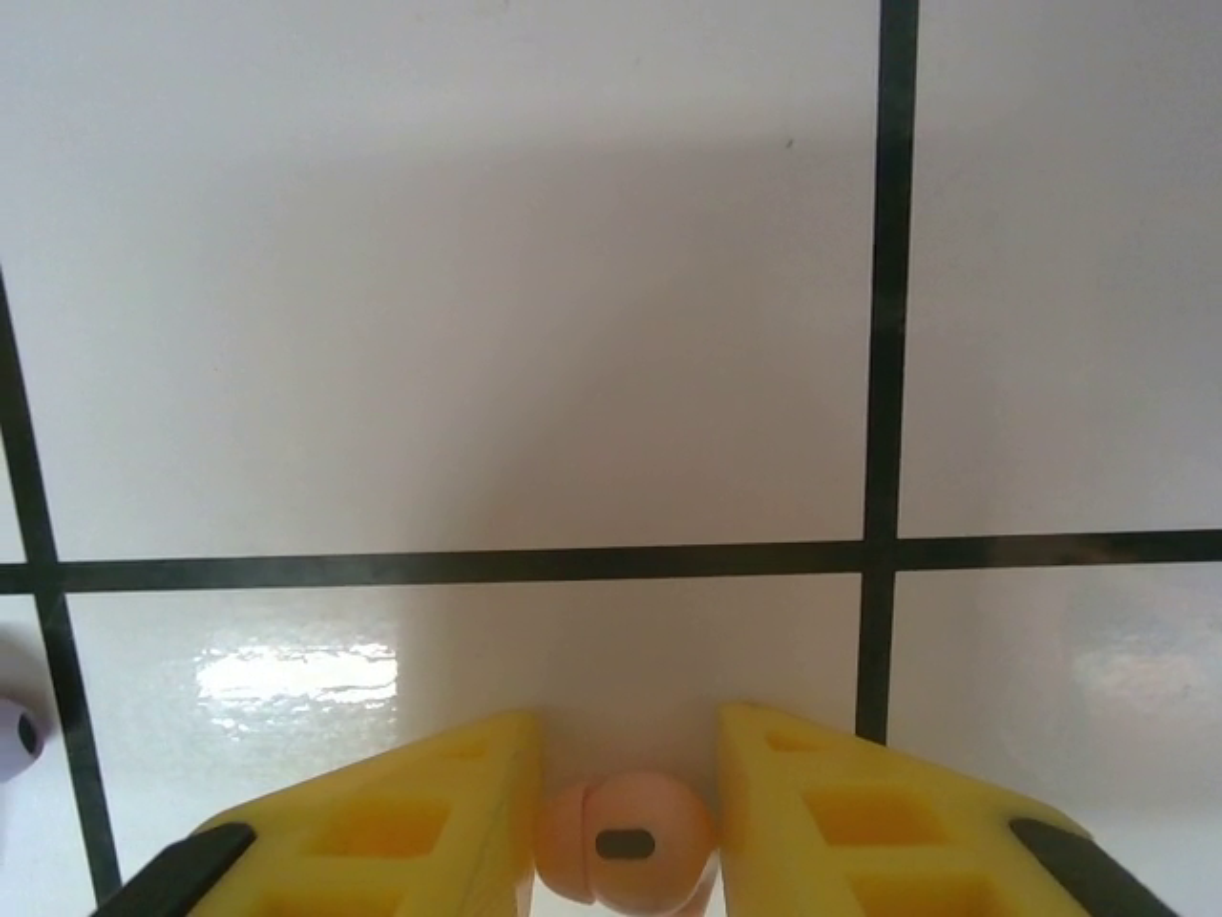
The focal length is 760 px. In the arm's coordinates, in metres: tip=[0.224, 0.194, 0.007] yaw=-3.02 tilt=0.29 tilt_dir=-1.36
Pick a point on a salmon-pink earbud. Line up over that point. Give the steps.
Salmon-pink earbud: at (625, 841)
Spot straight below the gripper: (627, 741)
Offset right in the image: about 0.000 m
Offset up in the image: about -0.010 m
Image right, in the arm's axes = (cos(yaw), sin(yaw)) = (cos(-3.02), sin(-3.02)) = (-0.993, -0.121)
Image up, in the arm's axes = (-sin(yaw), cos(yaw)) = (0.121, -0.993)
Move = offset right * image right + offset up * image up = 0.000 * (-0.993, -0.121) + (-0.010) * (0.121, -0.993) = (-0.001, 0.010) m
New position = tip + move = (0.224, 0.194) + (-0.001, 0.010) = (0.223, 0.204) m
Length of the move = sqrt((-0.001)^2 + 0.010^2) = 0.010 m
Lined up already (within 0.02 m)? 0.010 < 0.02, so yes
